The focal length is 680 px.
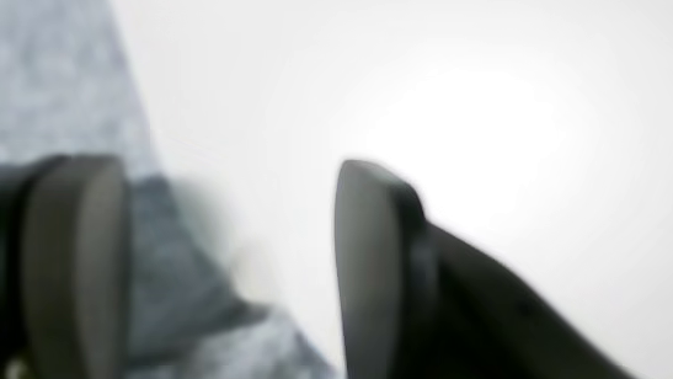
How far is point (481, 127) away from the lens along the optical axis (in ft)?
0.49

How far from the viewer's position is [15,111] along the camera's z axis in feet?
0.37

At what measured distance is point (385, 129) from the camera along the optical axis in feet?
0.46

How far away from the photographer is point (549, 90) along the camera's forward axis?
0.16 metres

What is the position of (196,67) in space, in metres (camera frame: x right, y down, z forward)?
(-0.026, -0.022, 0.123)

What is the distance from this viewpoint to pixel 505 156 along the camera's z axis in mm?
153

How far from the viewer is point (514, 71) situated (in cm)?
15.5

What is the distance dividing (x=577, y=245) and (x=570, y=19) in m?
0.05

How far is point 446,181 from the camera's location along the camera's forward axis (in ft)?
0.48

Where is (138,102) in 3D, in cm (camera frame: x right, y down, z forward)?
(-3.6, -1.5, 11.9)

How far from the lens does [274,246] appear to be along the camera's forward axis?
0.422ft

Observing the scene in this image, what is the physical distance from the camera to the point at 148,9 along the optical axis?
0.12 meters

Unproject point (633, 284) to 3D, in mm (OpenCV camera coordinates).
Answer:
(68, 23, 168)
